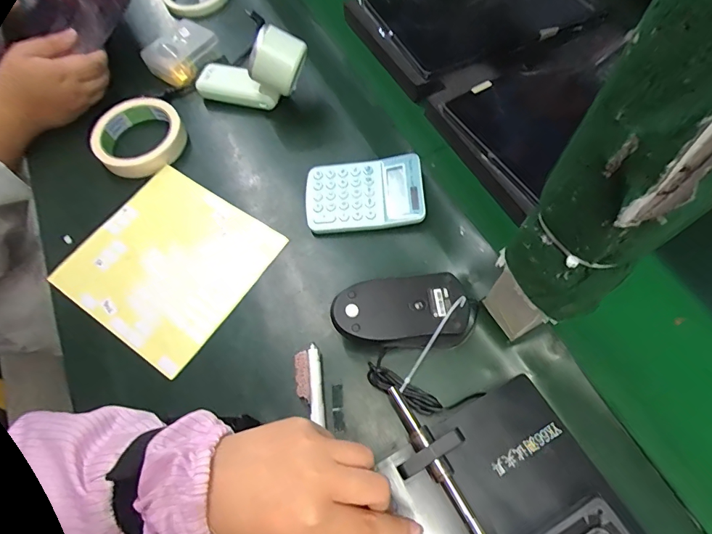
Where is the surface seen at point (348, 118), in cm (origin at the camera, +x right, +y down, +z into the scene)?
(-0.9, -17.5, 49.1)

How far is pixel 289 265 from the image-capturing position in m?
0.406

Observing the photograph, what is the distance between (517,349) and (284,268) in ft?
0.730

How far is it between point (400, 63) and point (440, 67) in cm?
5.0

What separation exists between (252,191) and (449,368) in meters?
0.271

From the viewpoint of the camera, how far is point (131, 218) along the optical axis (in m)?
0.433

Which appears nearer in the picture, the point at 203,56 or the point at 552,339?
the point at 552,339

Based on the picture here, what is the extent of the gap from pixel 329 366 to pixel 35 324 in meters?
0.509

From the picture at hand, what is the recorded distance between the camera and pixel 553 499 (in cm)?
29.5

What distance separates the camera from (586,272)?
22.8 cm

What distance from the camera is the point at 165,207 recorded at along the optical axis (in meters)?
0.437

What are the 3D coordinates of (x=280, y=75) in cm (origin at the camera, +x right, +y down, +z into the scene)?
(-7.9, -19.9, 43.5)

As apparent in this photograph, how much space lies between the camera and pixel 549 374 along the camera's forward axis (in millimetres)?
341

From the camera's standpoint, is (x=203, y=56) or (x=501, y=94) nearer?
(x=501, y=94)

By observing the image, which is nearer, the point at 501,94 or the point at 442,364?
the point at 442,364

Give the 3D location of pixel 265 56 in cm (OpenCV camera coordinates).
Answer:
(-9.0, -20.8, 41.3)

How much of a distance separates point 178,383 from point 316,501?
19.4 centimetres

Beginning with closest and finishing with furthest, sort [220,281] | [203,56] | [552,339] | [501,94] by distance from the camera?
1. [552,339]
2. [220,281]
3. [501,94]
4. [203,56]

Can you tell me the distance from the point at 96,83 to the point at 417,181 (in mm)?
371

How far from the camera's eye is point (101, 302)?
39.6 centimetres

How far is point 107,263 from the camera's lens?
0.411m

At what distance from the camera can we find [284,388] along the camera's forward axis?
1.158 ft

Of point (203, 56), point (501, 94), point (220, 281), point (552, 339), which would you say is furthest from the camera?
point (203, 56)
